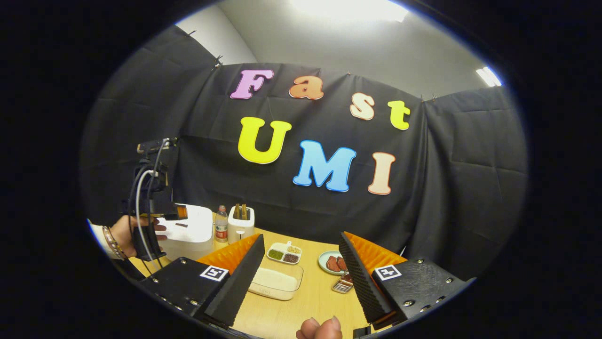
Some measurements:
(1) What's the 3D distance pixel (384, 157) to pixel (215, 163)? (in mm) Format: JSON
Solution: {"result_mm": 1096}
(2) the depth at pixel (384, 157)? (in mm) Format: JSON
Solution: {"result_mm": 888}
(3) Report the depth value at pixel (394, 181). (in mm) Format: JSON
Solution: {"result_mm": 880}
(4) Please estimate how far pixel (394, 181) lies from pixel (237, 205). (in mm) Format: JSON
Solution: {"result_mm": 968}
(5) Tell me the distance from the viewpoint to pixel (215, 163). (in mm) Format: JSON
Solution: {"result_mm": 842}
